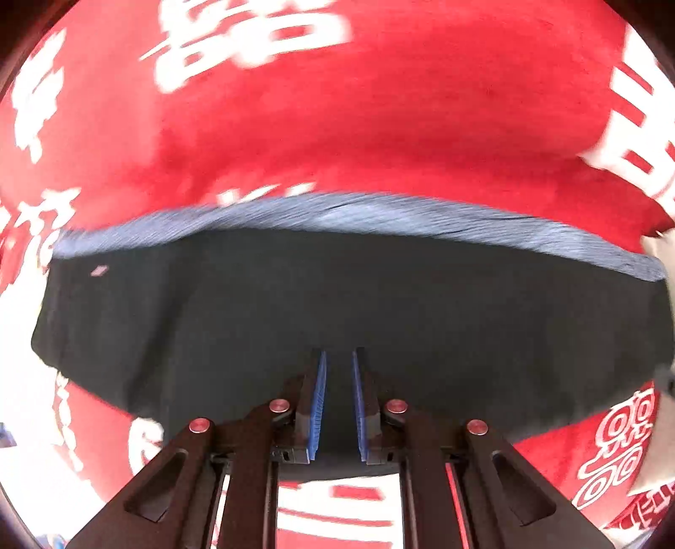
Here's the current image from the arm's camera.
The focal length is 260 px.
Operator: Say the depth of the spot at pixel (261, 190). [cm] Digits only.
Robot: 24.3
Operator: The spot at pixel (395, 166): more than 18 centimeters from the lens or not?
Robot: Yes.
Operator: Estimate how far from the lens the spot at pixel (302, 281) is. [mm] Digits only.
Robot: 194
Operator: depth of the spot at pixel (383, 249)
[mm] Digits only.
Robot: 194
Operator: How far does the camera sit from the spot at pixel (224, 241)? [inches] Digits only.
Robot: 8.3
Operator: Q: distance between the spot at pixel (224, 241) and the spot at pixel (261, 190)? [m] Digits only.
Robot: 0.069
